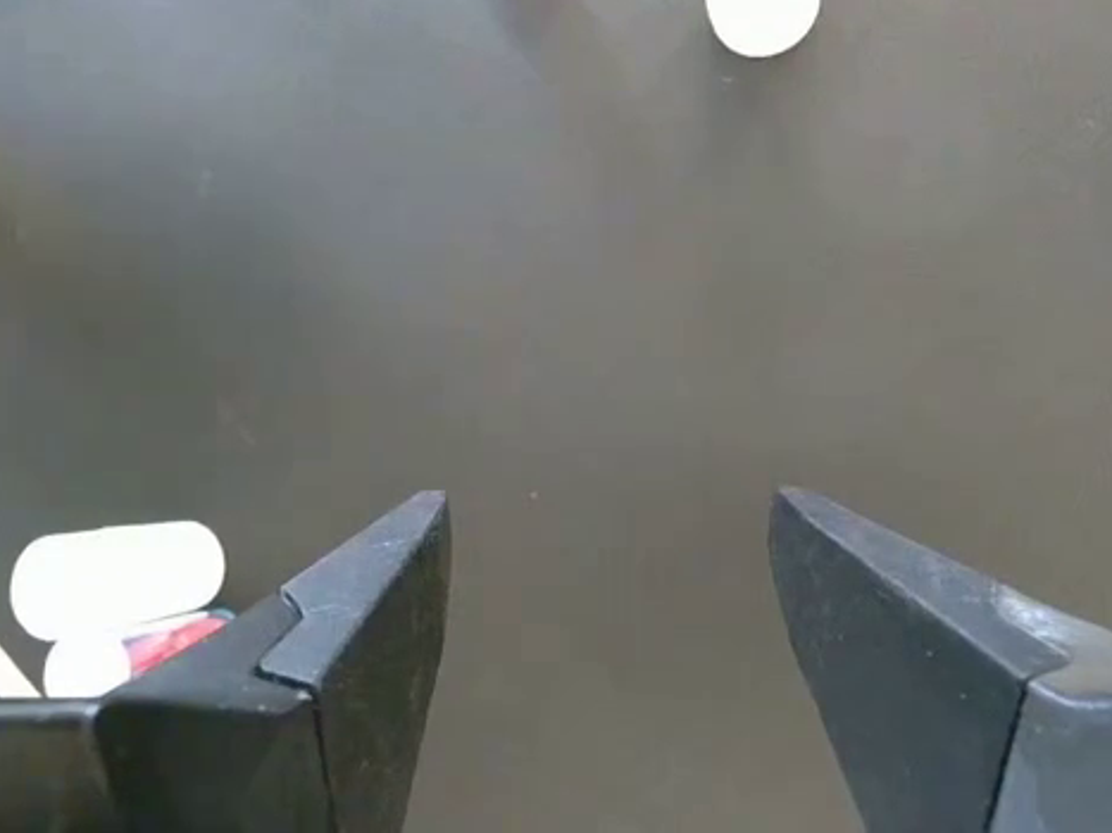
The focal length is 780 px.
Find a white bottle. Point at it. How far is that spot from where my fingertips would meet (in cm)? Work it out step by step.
Where the fingertips would meet: pixel (633, 538), depth: about 10.9 cm
White bottle: pixel (753, 34), depth: about 23.6 cm
Ahead = object depth - fingertip depth = 23.6 - 10.9 = 12.7 cm
Right of the fingertips: about 4.9 cm
Down from the fingertips: about -13.2 cm
Total distance = sqrt(ahead^2 + right^2 + down^2) = sqrt(12.7^2 + 4.9^2 + (-13.2)^2) = 19.0 cm
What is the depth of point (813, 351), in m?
0.234
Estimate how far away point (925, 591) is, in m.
0.076
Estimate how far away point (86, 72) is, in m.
0.336
